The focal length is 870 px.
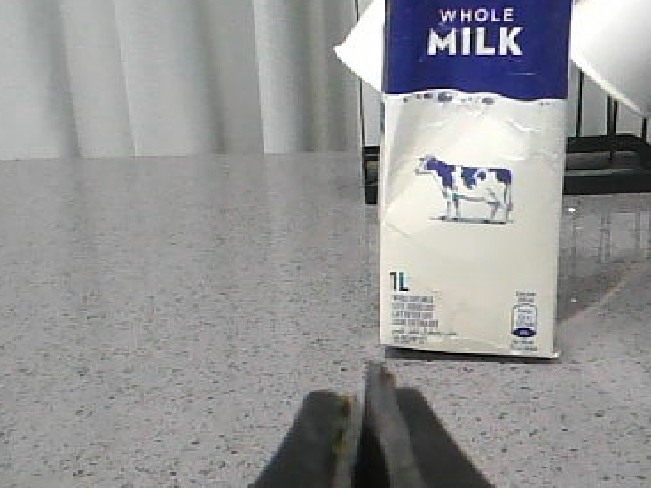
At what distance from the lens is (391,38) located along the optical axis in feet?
1.094

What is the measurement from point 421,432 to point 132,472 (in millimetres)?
223

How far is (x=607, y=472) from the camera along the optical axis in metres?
0.286

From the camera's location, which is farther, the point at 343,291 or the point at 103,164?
the point at 103,164

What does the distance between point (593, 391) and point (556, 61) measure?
0.420ft

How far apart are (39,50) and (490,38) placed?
1.847ft

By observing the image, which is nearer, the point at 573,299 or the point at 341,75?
the point at 573,299

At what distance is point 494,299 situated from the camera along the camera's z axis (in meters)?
0.355

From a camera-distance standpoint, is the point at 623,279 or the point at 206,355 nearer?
the point at 206,355

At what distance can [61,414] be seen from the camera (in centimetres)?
34.9

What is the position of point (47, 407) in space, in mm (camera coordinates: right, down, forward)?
(-112, 66, 356)

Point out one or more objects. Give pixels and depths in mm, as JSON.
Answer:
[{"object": "milk", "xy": [476, 114], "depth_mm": 334}]

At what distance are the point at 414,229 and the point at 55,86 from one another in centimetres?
54.2

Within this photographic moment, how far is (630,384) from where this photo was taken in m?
0.342

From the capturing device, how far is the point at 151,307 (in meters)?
0.451

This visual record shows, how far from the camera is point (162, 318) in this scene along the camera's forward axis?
43.5 cm

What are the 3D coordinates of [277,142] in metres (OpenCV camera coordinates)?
(-0.043, -0.091, 0.783)

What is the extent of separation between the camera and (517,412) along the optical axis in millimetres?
327
